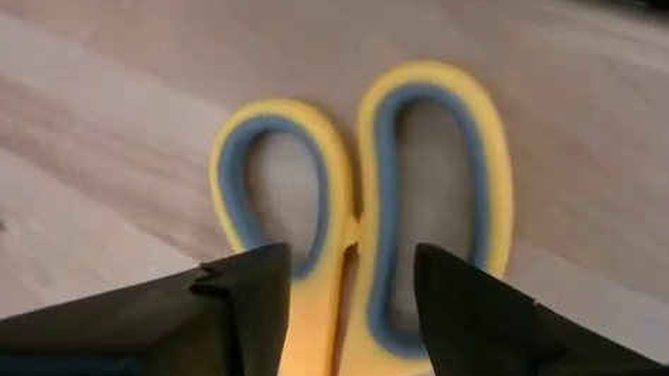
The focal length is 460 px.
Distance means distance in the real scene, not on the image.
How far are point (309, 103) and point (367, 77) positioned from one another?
0.016 metres

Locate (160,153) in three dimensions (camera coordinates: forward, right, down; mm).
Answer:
(135, -53, -10)

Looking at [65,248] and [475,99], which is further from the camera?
[65,248]

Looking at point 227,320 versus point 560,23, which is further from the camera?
point 560,23

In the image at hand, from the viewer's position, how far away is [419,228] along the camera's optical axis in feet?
0.368

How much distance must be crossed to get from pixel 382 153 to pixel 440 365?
0.151 ft

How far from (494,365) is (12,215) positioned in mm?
171

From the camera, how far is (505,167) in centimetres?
9.9

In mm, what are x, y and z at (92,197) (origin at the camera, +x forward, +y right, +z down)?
(147, -80, 3)

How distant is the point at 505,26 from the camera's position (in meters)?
0.100

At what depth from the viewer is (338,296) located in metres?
0.117

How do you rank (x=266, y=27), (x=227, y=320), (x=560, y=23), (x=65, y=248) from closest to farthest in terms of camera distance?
(x=227, y=320)
(x=560, y=23)
(x=266, y=27)
(x=65, y=248)

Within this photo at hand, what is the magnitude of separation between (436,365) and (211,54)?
9.6cm

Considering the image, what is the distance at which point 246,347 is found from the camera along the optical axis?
0.060 m

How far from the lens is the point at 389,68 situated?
0.359 ft

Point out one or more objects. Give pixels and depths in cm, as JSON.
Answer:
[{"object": "scissors", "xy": [369, 225], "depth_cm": 10.9}]

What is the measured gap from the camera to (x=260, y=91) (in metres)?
0.121

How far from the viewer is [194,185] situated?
0.436 feet
